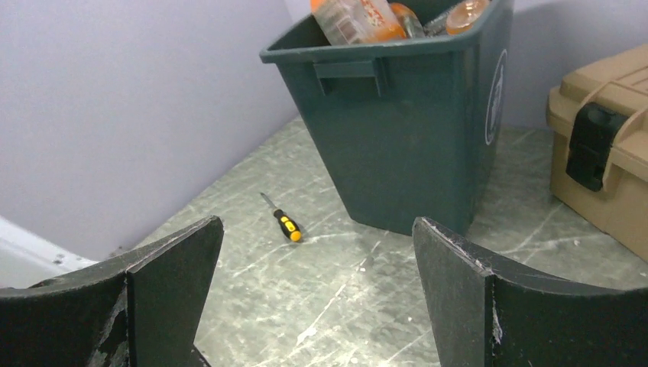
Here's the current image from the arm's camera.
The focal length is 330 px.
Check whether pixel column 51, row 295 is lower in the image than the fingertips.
yes
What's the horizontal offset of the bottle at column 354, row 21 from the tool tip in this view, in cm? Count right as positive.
3.7
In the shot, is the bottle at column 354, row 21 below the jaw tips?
no
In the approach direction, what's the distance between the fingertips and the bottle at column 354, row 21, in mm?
375
